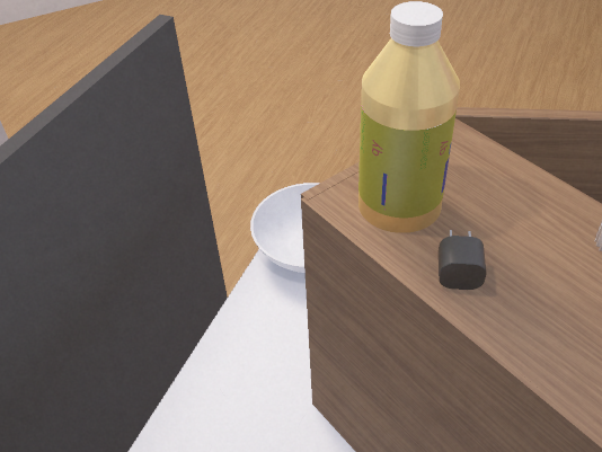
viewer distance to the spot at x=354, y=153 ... 210 centimeters.
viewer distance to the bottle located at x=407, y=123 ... 39 centimeters.
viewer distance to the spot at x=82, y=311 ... 80 centimeters.
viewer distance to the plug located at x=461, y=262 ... 40 centimeters.
